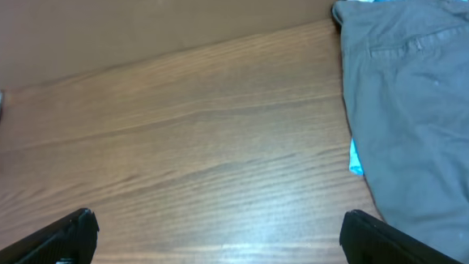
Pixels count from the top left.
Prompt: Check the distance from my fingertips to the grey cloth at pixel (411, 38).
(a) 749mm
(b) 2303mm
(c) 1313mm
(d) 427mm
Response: d

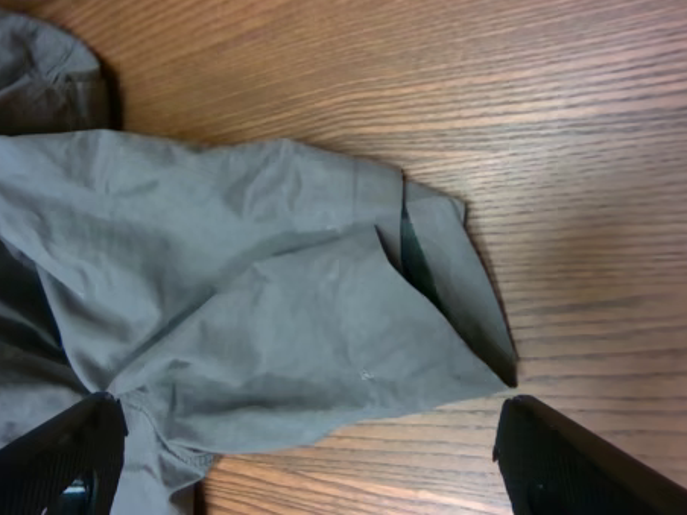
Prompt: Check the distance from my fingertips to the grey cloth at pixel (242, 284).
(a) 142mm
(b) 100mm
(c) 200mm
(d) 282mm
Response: c

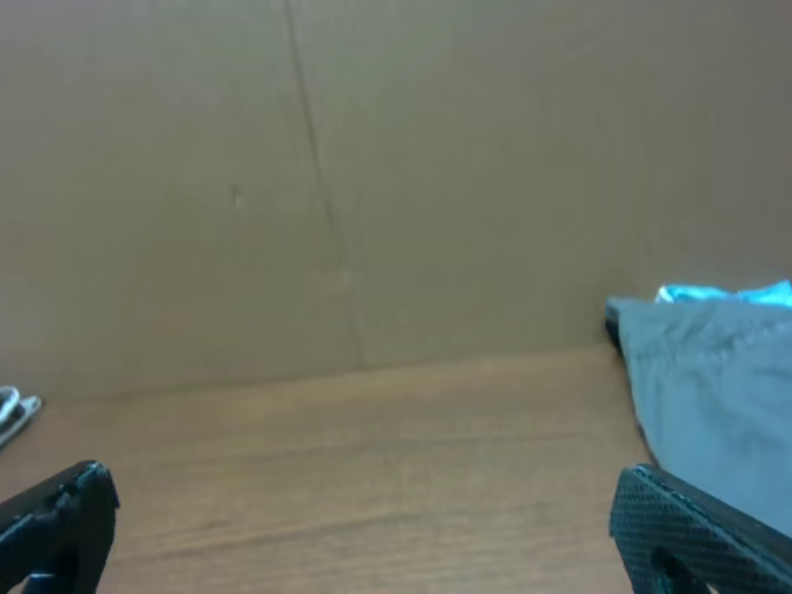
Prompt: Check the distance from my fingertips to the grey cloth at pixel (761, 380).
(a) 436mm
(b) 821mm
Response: a

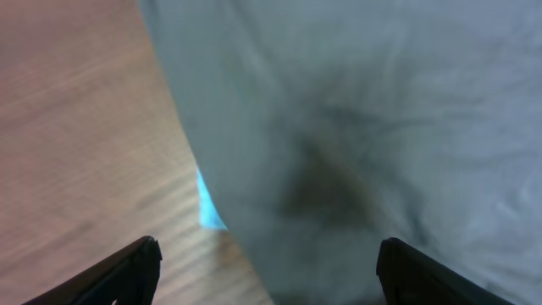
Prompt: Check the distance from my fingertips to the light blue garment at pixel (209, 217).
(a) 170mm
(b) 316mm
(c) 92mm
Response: c

